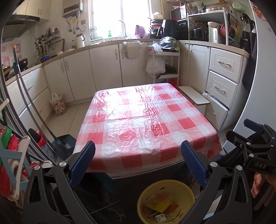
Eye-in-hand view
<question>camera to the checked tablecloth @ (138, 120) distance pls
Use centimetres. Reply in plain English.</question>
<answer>The checked tablecloth @ (138, 120) has a depth from the camera of 39.9 cm.</answer>
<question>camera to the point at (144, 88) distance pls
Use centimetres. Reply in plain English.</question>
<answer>The point at (144, 88) has a depth from the camera of 64.1 cm.</answer>
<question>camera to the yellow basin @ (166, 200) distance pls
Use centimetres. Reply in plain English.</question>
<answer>The yellow basin @ (166, 200) has a depth from the camera of 38.2 cm.</answer>
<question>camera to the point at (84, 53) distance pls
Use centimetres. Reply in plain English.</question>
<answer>The point at (84, 53) has a depth from the camera of 103.0 cm.</answer>
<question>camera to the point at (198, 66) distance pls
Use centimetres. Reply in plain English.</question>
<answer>The point at (198, 66) has a depth from the camera of 88.8 cm.</answer>
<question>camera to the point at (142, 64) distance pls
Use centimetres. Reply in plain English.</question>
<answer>The point at (142, 64) has a depth from the camera of 124.8 cm.</answer>
